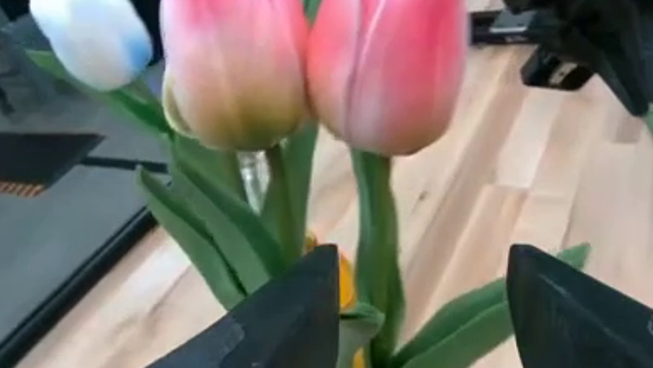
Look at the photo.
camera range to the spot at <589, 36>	37.1 centimeters
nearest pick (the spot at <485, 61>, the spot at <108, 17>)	the spot at <108, 17>
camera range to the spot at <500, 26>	74.9 centimeters
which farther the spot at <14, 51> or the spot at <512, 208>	the spot at <14, 51>
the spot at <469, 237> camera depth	48.7 centimeters
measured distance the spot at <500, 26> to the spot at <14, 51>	338.2 centimeters
